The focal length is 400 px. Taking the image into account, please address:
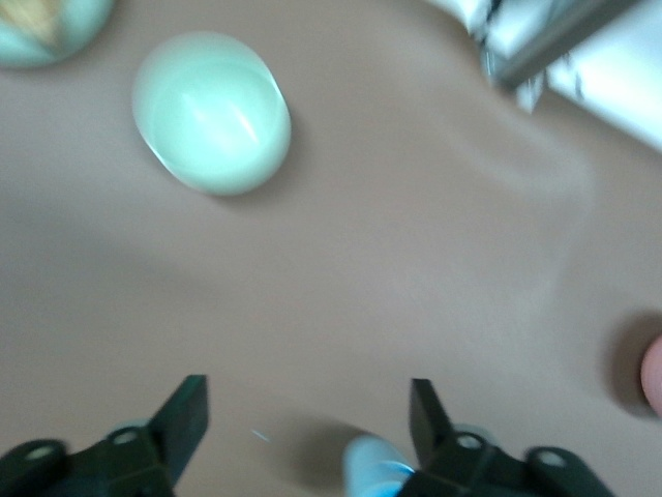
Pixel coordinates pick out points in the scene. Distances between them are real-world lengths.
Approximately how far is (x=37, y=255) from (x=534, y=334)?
561 millimetres

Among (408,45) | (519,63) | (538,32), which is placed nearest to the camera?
(538,32)

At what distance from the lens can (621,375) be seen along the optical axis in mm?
490

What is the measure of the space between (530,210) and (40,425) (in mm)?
589

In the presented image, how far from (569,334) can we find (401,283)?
8.63 inches

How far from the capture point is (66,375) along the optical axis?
41.6 cm

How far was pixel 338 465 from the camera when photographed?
1.471 feet

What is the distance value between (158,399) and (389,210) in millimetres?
325

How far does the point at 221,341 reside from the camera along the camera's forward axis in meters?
0.435

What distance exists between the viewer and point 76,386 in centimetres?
41.7

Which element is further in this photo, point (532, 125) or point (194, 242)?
point (532, 125)

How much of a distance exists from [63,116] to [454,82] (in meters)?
0.433

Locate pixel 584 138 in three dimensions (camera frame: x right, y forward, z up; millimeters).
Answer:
(307, 486, 140)

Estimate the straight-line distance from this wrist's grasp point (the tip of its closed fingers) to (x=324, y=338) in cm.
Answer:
28.6

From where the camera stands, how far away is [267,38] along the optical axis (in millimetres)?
444

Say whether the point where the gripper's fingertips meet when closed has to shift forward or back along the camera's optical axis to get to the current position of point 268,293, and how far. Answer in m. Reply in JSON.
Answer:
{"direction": "forward", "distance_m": 0.277}

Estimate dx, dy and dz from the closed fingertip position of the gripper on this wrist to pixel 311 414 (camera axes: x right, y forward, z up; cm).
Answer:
(-1.5, 28.1, -11.8)

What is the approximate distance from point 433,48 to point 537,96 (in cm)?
13.7

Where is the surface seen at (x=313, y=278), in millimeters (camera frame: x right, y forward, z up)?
(-23, 447, -28)

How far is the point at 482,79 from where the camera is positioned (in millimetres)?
472

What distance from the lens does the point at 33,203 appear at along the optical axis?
41.5 centimetres

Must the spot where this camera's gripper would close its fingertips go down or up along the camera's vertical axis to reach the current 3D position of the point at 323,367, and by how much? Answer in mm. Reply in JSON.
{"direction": "down", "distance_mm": 65}

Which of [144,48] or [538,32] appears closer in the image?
[538,32]

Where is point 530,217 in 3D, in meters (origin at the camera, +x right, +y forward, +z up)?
(0.234, 0.478, 0.042)

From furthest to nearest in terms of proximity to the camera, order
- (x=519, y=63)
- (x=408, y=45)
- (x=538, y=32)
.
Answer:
1. (x=408, y=45)
2. (x=519, y=63)
3. (x=538, y=32)

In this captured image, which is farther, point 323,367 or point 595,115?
point 595,115

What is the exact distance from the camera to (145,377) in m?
0.425
